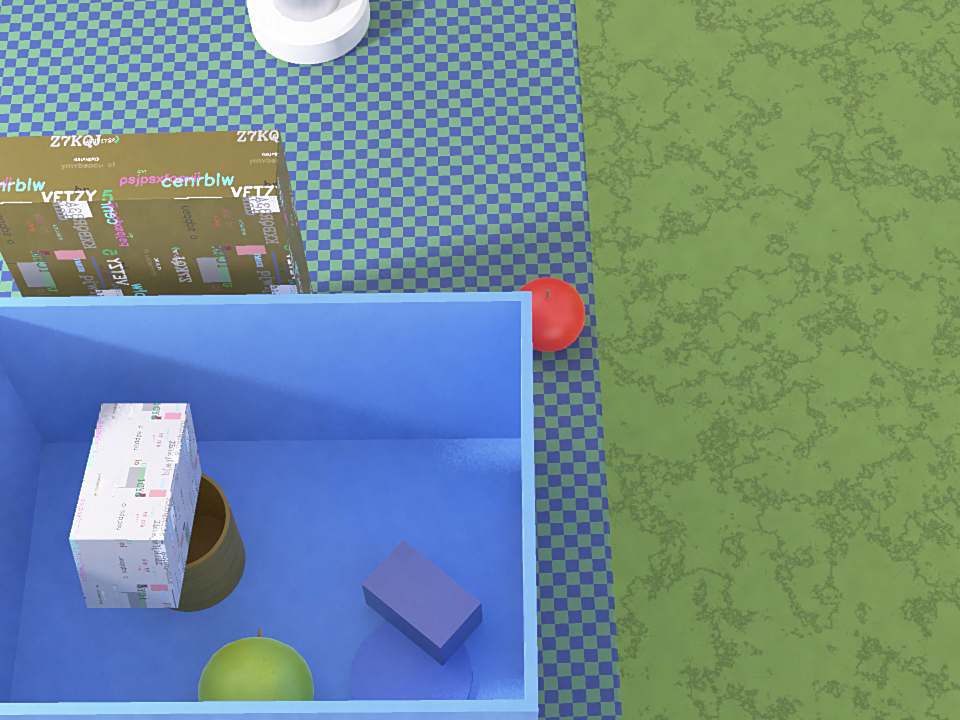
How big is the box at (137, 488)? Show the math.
Real span ≈ 14.7 cm
Edge pixels: (117, 607), (153, 403)
Span in the image = √((153 - 117)² + (607 - 403)²) = 207 px
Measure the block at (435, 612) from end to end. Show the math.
Real span ≈ 8.4 cm
Edge pixels: (379, 566), (466, 637)
Span in the image = √((466 - 379)² + (637 - 566)²) = 112 px
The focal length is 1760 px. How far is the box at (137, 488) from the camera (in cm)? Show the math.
Distance = focal length × real span / span in the image = 1760 × 14.7 / 207 = 125.0 cm
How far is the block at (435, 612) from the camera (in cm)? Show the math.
Distance = focal length × real span / span in the image = 1760 × 8.4 / 112 = 132.0 cm
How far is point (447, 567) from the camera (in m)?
1.361
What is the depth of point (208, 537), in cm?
137.3
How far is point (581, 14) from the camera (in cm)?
247.0
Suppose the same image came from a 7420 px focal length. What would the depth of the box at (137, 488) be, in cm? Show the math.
Distance = focal length × real span / span in the image = 7420 × 14.7 / 207 = 526.9 cm
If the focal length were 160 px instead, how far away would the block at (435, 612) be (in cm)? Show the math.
Distance = focal length × real span / span in the image = 160 × 8.4 / 112 = 12.0 cm
